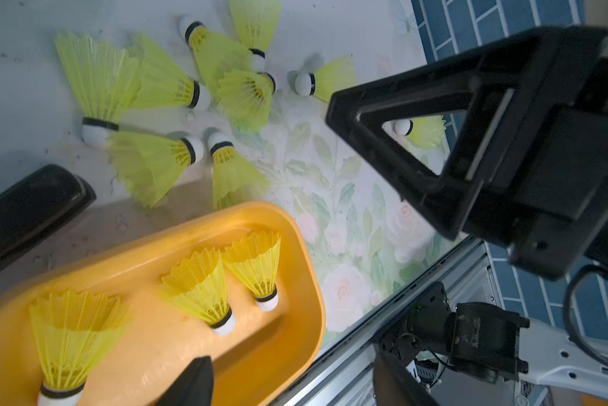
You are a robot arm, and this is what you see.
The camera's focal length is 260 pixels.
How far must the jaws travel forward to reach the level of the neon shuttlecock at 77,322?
3 in
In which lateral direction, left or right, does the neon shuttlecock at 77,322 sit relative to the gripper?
Left
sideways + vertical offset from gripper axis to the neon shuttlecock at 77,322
Left: 6 in, down: 3 in
